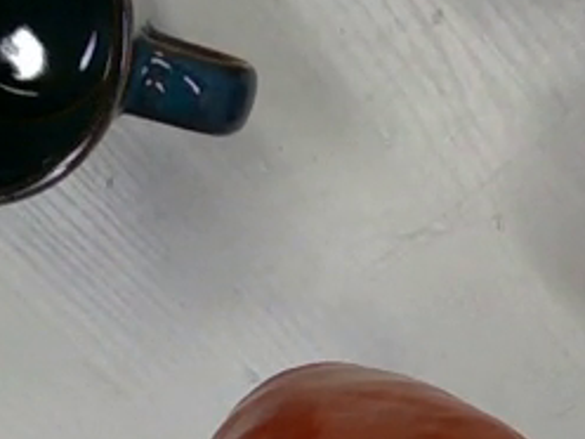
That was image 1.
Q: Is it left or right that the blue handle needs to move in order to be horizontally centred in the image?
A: right
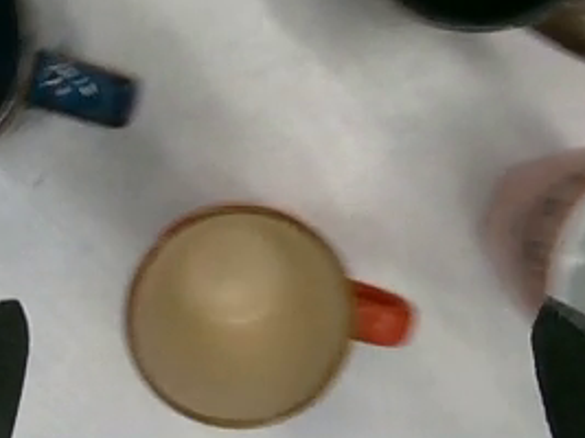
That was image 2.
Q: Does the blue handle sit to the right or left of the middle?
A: left
